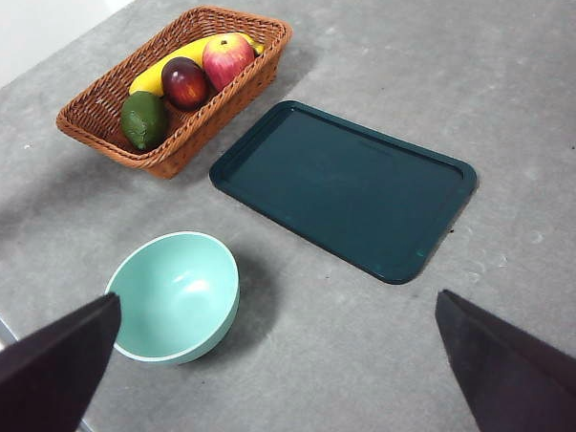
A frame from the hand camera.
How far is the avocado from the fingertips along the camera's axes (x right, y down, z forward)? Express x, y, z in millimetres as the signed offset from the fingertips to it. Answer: (-159, -129, 384)
